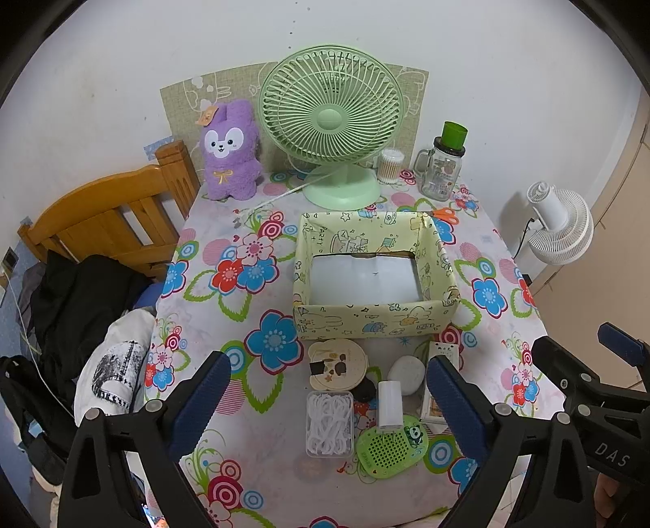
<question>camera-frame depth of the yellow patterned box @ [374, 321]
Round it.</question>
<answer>29cm</answer>
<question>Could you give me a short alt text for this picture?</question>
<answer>A robot gripper reaches over a bedside table with a floral cloth, holding a fan, a patterned box and assorted small items.</answer>
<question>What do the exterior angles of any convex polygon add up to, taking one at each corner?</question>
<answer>360 degrees</answer>
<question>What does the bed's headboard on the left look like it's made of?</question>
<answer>It appears to be made of wood.</answer>
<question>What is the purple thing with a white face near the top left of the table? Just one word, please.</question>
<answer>Plushie</answer>
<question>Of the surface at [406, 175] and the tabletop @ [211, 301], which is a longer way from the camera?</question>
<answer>the surface at [406, 175]</answer>
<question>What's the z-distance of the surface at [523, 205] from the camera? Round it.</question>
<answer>73cm</answer>
